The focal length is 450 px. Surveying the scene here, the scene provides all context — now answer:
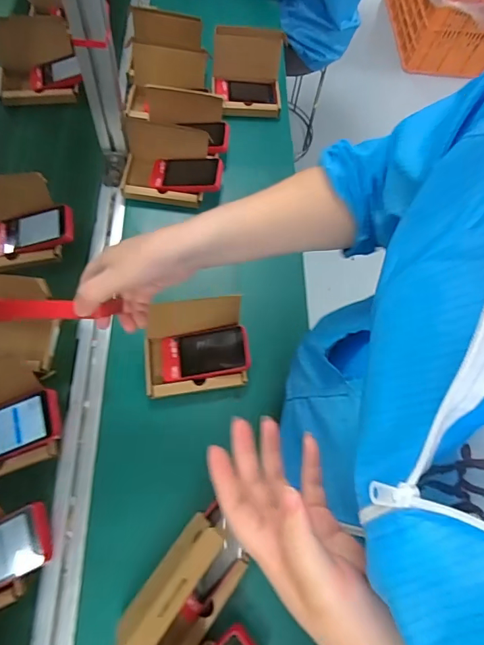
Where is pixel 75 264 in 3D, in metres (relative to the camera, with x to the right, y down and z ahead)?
(-0.274, -0.105, 0.743)

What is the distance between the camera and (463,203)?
0.793 feet

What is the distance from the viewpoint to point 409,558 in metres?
0.25

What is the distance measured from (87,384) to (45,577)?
0.22 m

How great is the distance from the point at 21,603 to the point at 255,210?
527 mm

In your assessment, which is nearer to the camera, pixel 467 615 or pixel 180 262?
pixel 467 615

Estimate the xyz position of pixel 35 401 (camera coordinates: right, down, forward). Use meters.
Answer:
(-0.263, 0.091, 0.613)

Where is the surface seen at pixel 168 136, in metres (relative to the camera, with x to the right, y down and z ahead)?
(-0.125, -0.322, 0.722)

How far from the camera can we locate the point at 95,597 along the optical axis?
23.67 inches

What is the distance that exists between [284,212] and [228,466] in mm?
217

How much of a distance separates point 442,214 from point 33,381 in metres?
0.54

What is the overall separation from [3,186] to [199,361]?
16.80 inches

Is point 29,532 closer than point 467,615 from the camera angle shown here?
No

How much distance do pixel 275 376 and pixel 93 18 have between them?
22.51 inches

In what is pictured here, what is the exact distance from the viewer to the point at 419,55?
192.6 centimetres

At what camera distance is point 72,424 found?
2.162 ft

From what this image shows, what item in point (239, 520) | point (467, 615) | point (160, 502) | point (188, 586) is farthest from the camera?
point (160, 502)

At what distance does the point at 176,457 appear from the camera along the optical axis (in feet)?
2.15

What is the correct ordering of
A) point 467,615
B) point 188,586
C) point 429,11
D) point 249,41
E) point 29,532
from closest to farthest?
point 467,615
point 188,586
point 29,532
point 249,41
point 429,11

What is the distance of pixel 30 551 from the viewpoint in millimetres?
564

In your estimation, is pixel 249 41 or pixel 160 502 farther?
pixel 249 41

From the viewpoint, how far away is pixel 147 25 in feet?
2.64

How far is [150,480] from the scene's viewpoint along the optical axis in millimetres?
648
